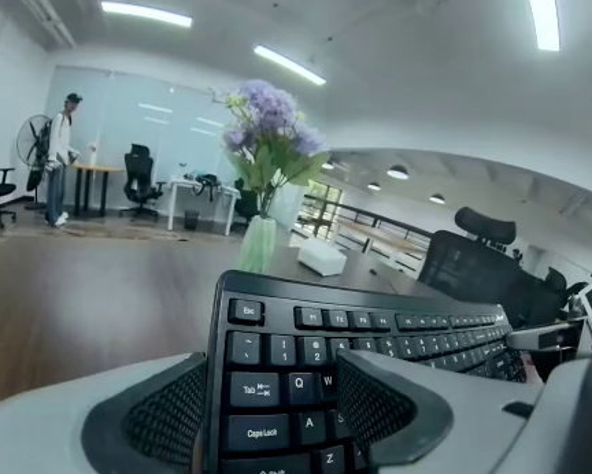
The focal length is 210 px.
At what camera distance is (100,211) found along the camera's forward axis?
7.765 feet

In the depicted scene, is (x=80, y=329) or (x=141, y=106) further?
(x=141, y=106)

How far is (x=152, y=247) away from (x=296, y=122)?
37.1 centimetres

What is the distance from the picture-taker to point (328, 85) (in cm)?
406.2

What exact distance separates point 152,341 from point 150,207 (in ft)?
12.316

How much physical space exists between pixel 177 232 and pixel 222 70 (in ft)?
9.959

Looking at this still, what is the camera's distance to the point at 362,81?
11.934 ft

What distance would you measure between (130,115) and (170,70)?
1.032 meters

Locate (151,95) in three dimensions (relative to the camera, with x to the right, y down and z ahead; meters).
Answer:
(-2.287, -2.416, 2.572)

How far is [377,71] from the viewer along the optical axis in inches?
129.49

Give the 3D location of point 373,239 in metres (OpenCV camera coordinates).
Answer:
(0.844, 0.018, 2.233)

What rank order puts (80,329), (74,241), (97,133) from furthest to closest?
(97,133) → (74,241) → (80,329)

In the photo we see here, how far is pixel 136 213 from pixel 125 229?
0.877m

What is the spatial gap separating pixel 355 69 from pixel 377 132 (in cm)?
132.3

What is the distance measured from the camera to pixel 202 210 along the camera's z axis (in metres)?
3.447

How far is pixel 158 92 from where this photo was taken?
2.620m

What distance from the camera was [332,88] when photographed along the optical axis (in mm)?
4119

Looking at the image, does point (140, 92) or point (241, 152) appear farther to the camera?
point (140, 92)

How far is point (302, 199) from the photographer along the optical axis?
504.0 cm

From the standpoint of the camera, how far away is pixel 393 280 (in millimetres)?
669

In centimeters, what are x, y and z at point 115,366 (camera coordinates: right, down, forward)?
(-16.1, 11.8, 12.5)

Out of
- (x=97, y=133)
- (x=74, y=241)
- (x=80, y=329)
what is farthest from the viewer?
(x=97, y=133)

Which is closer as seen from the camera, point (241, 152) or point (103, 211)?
point (241, 152)
